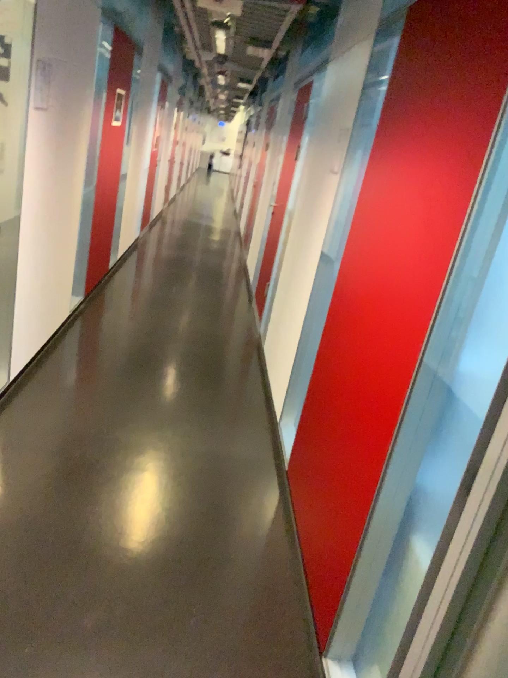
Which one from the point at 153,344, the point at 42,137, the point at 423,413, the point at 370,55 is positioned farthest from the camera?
the point at 153,344

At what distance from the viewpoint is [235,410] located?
3.49m

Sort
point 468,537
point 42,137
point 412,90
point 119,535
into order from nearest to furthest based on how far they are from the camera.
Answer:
point 468,537, point 412,90, point 119,535, point 42,137

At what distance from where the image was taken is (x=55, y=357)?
3643mm

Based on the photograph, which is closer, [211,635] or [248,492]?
[211,635]

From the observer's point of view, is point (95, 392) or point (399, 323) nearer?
point (399, 323)

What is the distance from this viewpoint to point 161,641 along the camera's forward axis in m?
1.80

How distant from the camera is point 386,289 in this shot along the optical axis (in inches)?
69.1

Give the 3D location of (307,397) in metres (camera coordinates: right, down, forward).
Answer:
(0.24, 0.30, 2.52)

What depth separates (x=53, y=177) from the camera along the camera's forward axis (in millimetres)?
3271

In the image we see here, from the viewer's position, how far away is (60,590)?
1.90 meters

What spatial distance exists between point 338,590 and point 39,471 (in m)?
1.45

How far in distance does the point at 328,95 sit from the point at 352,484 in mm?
2305

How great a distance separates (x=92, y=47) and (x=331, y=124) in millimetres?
1846

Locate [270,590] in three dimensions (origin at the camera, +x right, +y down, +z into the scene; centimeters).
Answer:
(6, 97, 209)

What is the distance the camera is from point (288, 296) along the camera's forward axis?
11.1ft

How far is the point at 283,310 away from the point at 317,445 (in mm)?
1311

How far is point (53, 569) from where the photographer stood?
1.98 m

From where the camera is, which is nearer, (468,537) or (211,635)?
(468,537)

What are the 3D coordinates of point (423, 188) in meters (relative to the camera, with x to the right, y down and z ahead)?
(0.48, -0.41, 1.58)

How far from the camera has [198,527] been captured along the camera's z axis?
2.37 m

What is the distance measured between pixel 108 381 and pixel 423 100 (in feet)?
8.22

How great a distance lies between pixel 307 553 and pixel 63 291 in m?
2.76
